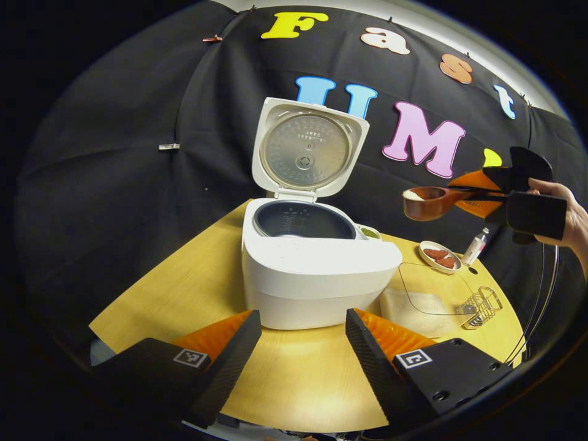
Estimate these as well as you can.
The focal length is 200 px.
Prompt: depth of the surface at (x=396, y=193)
Report lengths in centimetres. Leave out the unit.
Response: 71

Prompt: The surface at (x=418, y=135) is how far from the camera, in centimetres? Leave out the unit.
Response: 59

Prompt: Give an estimate of the distance between the surface at (x=263, y=204) and the surface at (x=418, y=135). Report lengths in centimetres. Leave out the unit.
Response: 68

